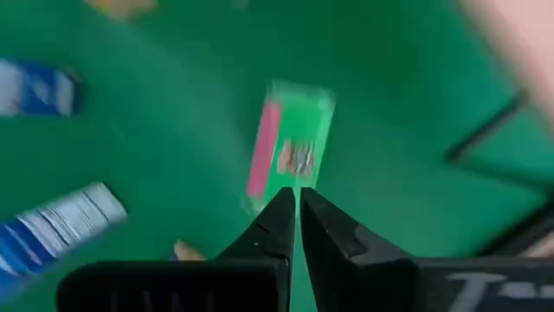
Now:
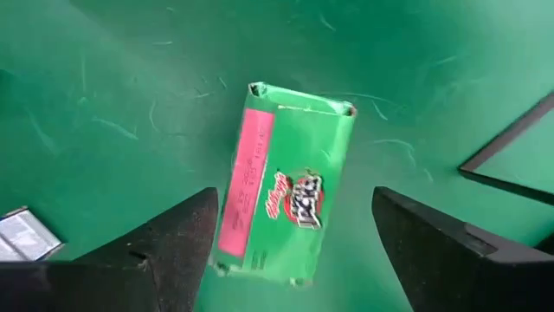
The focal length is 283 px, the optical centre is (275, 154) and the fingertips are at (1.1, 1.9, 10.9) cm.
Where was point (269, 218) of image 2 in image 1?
[278, 174]
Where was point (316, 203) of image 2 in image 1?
[309, 164]
